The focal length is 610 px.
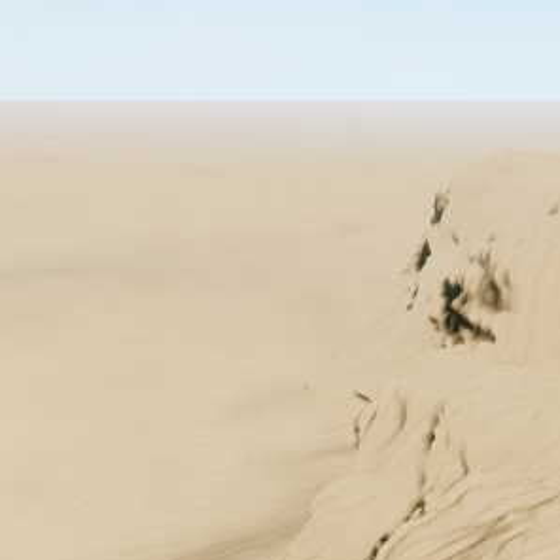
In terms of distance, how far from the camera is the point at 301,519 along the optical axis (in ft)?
95.5

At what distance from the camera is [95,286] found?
191 ft

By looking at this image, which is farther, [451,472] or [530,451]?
[451,472]

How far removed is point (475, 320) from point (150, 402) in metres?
21.6

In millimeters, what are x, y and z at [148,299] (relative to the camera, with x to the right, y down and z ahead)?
(-10885, 2000, 55746)

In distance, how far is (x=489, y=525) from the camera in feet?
45.1

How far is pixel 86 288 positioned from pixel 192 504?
29.2m

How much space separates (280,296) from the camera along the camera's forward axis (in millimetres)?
62644

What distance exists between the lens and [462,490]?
16.3 metres

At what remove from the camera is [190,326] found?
169ft

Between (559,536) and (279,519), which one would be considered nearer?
(559,536)

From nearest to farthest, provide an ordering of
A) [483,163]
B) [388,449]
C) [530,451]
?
[530,451], [388,449], [483,163]

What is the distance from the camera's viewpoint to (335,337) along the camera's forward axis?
5379 cm

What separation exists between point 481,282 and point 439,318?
8837 mm

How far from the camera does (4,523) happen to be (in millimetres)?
31555

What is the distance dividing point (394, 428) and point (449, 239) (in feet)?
105

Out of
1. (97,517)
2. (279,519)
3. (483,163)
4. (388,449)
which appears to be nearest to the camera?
(388,449)

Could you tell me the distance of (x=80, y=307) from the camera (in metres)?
51.7

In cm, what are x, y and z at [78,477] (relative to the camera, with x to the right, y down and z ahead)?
(-1050, 1080, 3436)

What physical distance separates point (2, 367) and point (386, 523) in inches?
1198

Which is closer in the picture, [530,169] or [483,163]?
[530,169]

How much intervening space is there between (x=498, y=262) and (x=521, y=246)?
1.37 m

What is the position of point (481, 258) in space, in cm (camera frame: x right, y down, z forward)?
(1198, -125, 3443)
